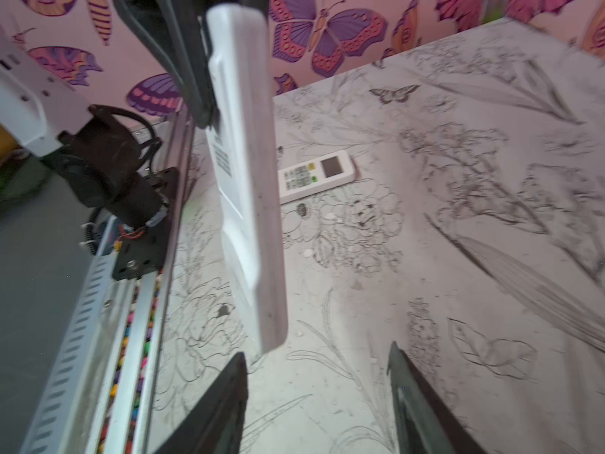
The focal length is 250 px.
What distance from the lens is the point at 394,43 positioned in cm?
58.4

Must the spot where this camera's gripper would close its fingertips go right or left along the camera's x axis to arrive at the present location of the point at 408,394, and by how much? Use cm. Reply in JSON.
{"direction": "right", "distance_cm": 2.6}

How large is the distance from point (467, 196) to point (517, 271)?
3.87 inches

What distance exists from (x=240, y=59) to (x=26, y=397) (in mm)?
420

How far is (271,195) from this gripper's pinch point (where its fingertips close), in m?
0.062

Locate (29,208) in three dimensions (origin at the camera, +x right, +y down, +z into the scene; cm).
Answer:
(-51.5, -3.4, 51.6)

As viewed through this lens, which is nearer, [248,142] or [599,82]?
[248,142]

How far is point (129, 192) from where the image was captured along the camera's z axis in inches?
14.00

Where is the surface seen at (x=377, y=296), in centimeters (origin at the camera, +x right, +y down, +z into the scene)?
(7.8, 6.7, 26.2)

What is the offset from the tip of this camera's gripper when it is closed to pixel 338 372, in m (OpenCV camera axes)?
(0.029, 0.075, 0.139)

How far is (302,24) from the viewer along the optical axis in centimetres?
52.8

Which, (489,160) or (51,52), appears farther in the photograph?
(51,52)

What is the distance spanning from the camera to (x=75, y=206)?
1.604 feet

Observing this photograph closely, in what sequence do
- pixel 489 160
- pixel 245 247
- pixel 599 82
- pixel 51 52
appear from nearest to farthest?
pixel 245 247, pixel 489 160, pixel 599 82, pixel 51 52

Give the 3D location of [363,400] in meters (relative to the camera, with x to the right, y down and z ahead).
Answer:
(0.053, 0.138, 0.218)

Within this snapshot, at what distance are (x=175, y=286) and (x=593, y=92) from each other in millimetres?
632

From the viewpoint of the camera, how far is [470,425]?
19.0cm

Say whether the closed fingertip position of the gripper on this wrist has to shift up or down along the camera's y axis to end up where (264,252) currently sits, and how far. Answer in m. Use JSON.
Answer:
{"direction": "up", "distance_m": 0.039}

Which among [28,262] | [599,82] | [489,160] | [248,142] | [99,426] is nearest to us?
[248,142]

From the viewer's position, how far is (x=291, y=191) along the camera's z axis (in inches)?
14.03

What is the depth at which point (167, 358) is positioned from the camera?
28.7 cm

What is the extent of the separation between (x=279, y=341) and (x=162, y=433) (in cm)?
20.1

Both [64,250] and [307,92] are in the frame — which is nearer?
[64,250]

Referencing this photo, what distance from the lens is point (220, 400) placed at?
0.073 metres

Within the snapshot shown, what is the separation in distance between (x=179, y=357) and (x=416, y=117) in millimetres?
451

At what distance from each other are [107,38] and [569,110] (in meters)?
0.782

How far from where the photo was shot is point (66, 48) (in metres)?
0.503
